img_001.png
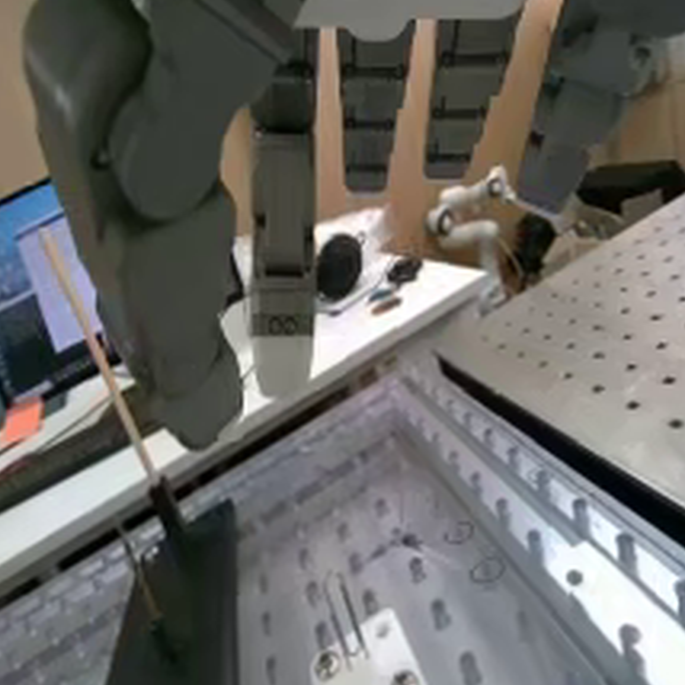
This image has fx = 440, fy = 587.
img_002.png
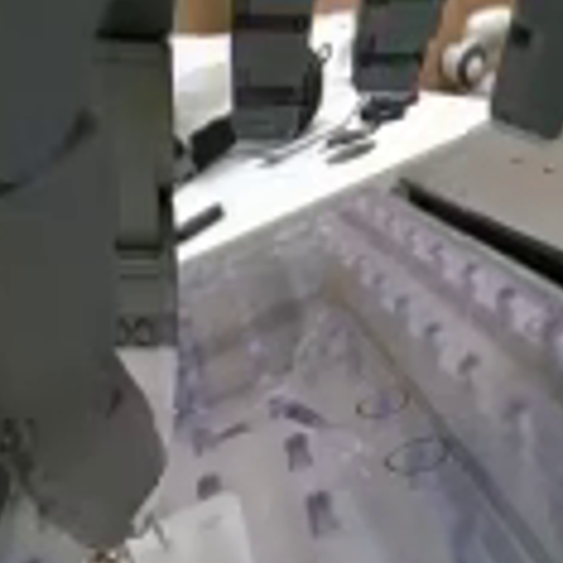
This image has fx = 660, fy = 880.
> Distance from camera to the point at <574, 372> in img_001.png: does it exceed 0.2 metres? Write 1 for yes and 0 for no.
1
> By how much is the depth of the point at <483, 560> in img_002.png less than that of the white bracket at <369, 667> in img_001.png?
0.047 metres
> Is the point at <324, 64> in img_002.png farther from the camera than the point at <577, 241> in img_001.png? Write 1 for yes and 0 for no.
0
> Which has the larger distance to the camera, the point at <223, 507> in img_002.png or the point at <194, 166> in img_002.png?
the point at <194, 166> in img_002.png
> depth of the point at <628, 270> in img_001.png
0.370 metres
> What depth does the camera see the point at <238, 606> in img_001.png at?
0.241 metres
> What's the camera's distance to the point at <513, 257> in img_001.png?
2.939 metres
